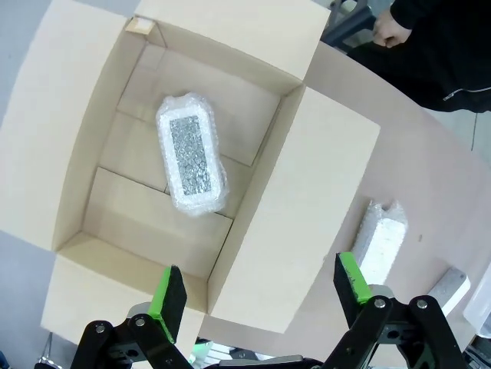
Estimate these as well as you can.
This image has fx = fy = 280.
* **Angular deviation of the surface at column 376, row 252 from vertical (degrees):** 90
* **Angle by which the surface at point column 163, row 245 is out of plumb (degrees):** 90
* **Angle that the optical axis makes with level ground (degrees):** 79
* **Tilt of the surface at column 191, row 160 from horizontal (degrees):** 1
